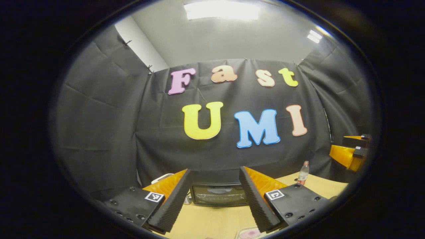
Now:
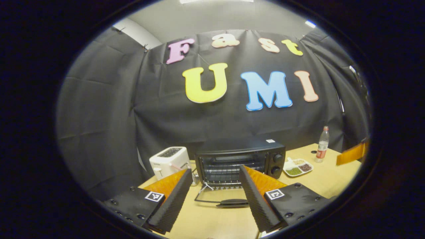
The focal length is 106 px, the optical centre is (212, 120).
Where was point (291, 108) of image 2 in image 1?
[278, 143]
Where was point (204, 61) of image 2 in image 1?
[203, 97]
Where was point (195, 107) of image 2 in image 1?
[192, 141]
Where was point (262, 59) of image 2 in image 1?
[256, 95]
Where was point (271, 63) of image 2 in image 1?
[264, 99]
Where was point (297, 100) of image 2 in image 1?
[284, 136]
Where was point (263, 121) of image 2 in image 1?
[251, 156]
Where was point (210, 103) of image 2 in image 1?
[205, 140]
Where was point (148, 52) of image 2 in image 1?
[152, 76]
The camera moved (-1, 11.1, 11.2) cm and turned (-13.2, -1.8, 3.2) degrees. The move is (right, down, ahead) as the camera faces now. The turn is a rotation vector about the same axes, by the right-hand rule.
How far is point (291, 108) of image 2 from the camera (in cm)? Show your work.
In image 1: (278, 143)
Lens distortion: too large to triangulate
Depth ≈ 59.2 cm
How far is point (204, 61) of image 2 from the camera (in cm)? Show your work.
In image 1: (203, 97)
Lens distortion: too large to triangulate
Depth ≈ 75.3 cm
